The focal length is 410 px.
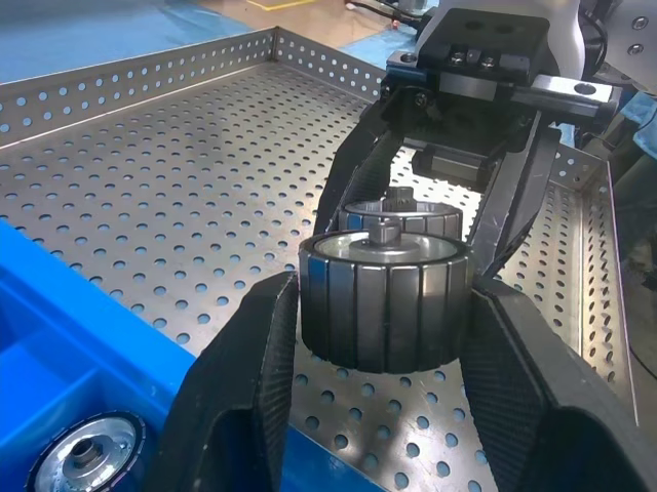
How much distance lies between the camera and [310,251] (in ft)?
0.316

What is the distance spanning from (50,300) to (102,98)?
262 millimetres

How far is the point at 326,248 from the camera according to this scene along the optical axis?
9.9 centimetres

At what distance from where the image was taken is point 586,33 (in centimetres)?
16.4

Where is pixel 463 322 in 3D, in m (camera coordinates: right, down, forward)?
(0.032, 0.017, 0.093)

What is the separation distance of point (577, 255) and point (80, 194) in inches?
14.50

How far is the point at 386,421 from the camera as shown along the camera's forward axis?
0.186 m

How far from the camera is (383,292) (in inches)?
3.37

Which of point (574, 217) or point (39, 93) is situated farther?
point (574, 217)

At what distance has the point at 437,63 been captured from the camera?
0.137m

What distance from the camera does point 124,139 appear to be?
0.318m

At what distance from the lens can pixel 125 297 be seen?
20.9 centimetres

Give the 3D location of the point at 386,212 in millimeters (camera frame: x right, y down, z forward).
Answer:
(17, -10, 119)

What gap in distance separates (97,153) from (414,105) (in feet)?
0.821

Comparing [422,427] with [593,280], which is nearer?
[422,427]

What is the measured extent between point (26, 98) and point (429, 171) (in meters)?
0.292

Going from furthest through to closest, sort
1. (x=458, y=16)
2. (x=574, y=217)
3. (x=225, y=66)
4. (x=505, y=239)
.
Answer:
(x=225, y=66)
(x=574, y=217)
(x=458, y=16)
(x=505, y=239)

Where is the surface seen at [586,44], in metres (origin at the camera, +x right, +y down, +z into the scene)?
(0.108, -0.084, 0.164)

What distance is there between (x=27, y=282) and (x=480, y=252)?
151mm

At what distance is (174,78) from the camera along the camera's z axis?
39.2 centimetres

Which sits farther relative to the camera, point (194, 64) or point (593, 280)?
point (194, 64)

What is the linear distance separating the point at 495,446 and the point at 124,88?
0.387 m

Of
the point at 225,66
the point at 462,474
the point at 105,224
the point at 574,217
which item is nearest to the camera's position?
the point at 462,474
